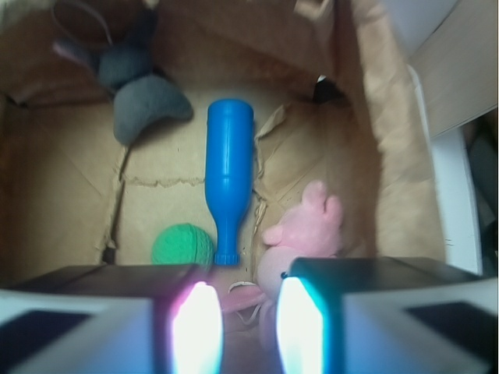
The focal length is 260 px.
<question>Measuring distance in pixels from the image's bottom edge, which of the pink bunny or the blue bottle at <229, 142> is closer?</question>
<answer>the pink bunny</answer>
<question>If the arm on the image's right takes whichever of the two is further right, which does it take, the pink bunny or the blue bottle at <229, 142>?</question>
<answer>the pink bunny</answer>
<question>Would a line sliding down from the top of the photo reach the green knitted ball before the blue bottle at <229, 142>?</question>
<answer>no</answer>
